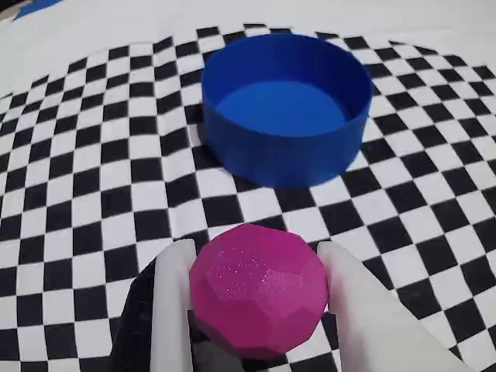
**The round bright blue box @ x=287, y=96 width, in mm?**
around 90 mm

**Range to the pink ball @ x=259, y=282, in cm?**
around 9.7 cm

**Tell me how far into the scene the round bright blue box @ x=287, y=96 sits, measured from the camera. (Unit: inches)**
around 11.4 in

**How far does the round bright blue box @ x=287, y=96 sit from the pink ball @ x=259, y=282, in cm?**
around 21.0 cm

